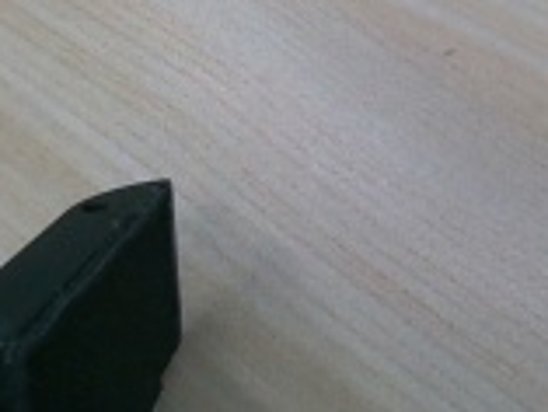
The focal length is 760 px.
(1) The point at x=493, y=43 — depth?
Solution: 12.3 cm
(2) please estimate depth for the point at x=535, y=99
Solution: 11.7 cm
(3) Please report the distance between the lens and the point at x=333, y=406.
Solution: 10.2 cm
